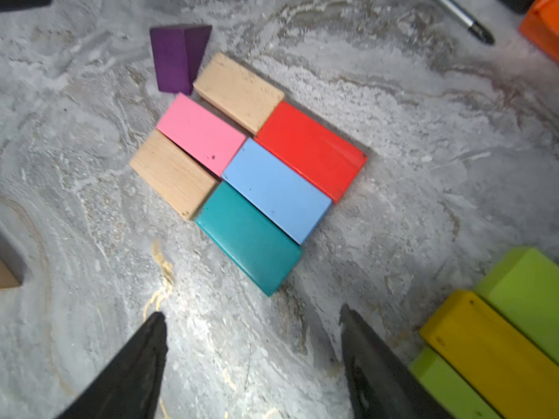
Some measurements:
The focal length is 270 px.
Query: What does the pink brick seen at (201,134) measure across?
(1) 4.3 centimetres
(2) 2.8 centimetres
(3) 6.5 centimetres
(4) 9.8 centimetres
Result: (2)
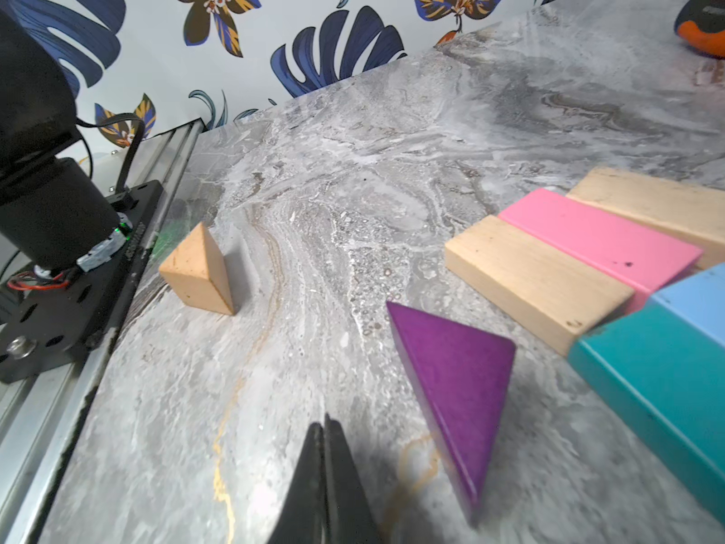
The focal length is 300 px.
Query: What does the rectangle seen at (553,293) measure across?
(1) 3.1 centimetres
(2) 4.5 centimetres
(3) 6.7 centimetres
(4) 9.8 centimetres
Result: (1)
